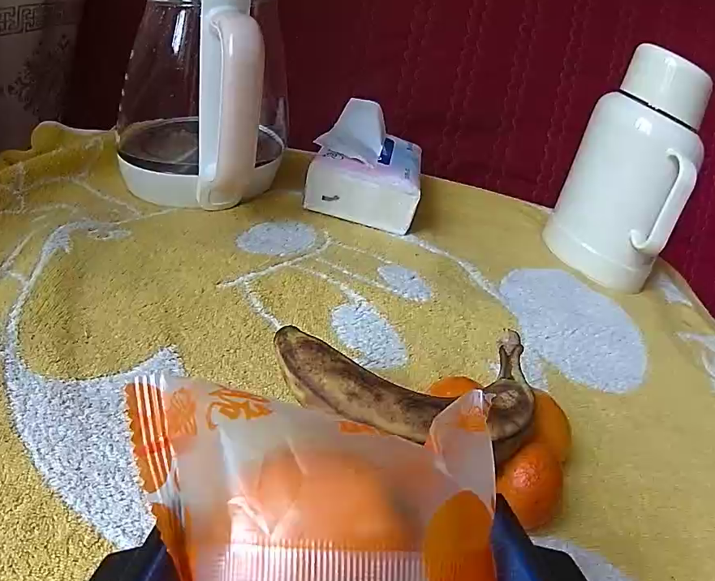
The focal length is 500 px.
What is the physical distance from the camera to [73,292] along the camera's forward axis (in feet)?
0.856

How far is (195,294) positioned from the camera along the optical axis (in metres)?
0.287

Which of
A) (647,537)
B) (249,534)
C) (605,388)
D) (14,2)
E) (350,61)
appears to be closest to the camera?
(249,534)

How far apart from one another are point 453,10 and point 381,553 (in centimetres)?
97.0

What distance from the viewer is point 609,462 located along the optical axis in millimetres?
248

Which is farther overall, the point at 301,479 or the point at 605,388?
the point at 605,388

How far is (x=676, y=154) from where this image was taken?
36.8 cm

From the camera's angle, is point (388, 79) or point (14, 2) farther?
point (388, 79)

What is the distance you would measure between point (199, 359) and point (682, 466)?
0.301 meters

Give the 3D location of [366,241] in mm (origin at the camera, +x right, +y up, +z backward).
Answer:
(7, 39, -392)

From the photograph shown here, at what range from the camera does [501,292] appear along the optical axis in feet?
1.230

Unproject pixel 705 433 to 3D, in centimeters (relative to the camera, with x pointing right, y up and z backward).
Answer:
(25.9, -9.3, -29.2)

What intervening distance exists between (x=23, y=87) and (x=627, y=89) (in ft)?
2.806

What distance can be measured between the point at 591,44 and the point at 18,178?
0.989 meters

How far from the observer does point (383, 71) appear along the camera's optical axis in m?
0.871

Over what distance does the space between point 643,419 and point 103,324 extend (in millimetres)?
342

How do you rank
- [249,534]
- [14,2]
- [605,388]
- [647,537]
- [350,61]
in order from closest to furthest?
[249,534]
[647,537]
[605,388]
[14,2]
[350,61]

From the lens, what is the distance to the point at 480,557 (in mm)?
84

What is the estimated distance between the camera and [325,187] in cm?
41.0

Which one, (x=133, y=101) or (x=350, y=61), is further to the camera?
(x=350, y=61)

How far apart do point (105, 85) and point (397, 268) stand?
85.5 centimetres

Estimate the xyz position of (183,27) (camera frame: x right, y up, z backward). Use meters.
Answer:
(-0.126, 0.205, -0.327)

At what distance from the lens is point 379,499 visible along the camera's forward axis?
85 millimetres
